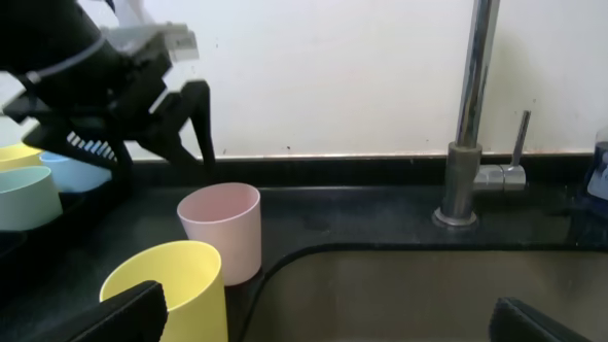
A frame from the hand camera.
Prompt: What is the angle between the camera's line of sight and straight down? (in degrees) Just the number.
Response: 65

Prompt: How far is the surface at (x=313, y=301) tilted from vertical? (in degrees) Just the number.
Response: 10

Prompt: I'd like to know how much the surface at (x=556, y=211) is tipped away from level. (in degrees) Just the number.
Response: 0

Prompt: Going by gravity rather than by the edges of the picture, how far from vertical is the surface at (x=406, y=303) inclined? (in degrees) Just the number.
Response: 4

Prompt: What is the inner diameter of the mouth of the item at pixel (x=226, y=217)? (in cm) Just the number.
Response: 6.6

